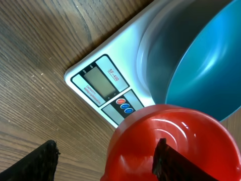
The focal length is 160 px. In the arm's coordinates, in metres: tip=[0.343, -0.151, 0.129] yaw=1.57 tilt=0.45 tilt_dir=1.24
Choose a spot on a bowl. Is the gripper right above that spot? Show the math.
Bowl: pixel (219, 65)
Where the gripper would land: (61, 60)
Error right in the picture ≈ 0.213 m
Error up in the picture ≈ -0.020 m
Picture right, in the arm's axes = (cos(yaw), sin(yaw)) = (cos(1.57), sin(1.57)) = (0.001, 1.000)
Picture up, in the arm's axes = (-sin(yaw), cos(yaw)) = (-1.000, 0.001)
Move = error right * picture right + error up * picture up = 0.213 * (0.001, 1.000) + (-0.020) * (-1.000, 0.001) = (0.020, 0.213) m
New position = tip + move = (0.343, -0.151) + (0.020, 0.213) = (0.363, 0.062) m
Distance to move = sqrt(0.020^2 + 0.213^2) = 0.214 m
Lined up (within 0.02 m)? 0.214 >= 0.02, so no
